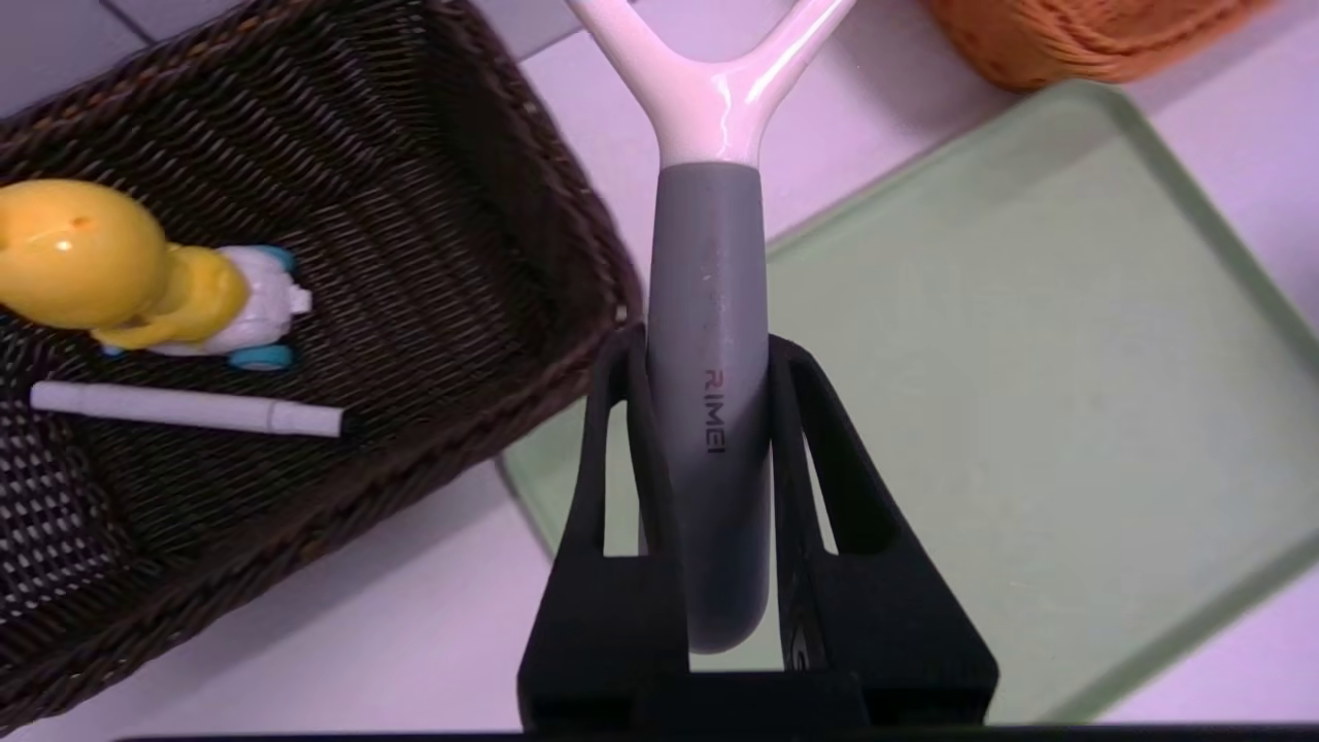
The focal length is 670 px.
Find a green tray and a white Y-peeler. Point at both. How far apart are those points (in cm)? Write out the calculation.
Green tray: pixel (1030, 361), depth: about 34.0 cm
White Y-peeler: pixel (710, 258), depth: about 9.7 cm
Difference in the image plane: about 18.5 cm
Depth difference = 34.0 - 9.7 = 24.3 cm
Distance = sqrt(difference in the image plane^2 + depth difference^2) = sqrt(18.5^2 + 24.3^2) = 30.5 cm
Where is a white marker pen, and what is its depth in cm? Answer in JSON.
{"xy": [187, 408], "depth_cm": 30.1}
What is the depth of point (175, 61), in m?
0.25
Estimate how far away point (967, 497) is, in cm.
32.8
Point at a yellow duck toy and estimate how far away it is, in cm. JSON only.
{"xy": [123, 274], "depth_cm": 23.2}
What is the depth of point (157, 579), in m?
0.31
